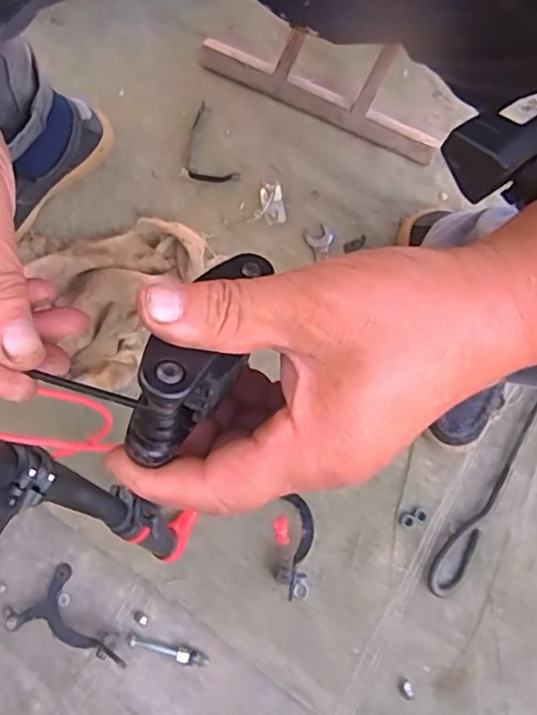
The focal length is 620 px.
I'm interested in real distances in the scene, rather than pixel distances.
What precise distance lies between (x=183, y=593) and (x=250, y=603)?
0.231ft

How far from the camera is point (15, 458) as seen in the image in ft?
1.36

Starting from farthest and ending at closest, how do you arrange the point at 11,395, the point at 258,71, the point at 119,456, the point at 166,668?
the point at 258,71 → the point at 166,668 → the point at 119,456 → the point at 11,395

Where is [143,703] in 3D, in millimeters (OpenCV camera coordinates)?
(-128, 337, 666)

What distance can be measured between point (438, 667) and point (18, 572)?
437 mm

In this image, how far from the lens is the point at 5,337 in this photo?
202 mm

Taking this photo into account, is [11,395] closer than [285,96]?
Yes

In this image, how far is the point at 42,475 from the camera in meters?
0.44

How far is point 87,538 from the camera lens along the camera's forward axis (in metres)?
0.68

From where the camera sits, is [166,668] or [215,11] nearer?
[166,668]

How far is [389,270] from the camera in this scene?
8.36 inches

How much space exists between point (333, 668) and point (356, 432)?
564 millimetres

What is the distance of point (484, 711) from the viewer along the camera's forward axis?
2.289ft

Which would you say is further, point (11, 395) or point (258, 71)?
point (258, 71)

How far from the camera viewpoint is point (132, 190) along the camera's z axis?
72.9cm

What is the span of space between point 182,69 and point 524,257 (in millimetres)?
679

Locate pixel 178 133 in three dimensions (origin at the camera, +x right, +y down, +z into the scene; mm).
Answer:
(-115, -288, 758)

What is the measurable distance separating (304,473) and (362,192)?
0.61 meters

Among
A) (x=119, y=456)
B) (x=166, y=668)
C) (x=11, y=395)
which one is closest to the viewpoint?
(x=11, y=395)

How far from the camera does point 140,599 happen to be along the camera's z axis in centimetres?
67.9

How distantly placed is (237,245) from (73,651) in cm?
46.4

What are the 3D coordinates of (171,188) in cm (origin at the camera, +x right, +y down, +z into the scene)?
(-12.0, -21.0, 73.6)

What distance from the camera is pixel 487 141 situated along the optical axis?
0.846 ft
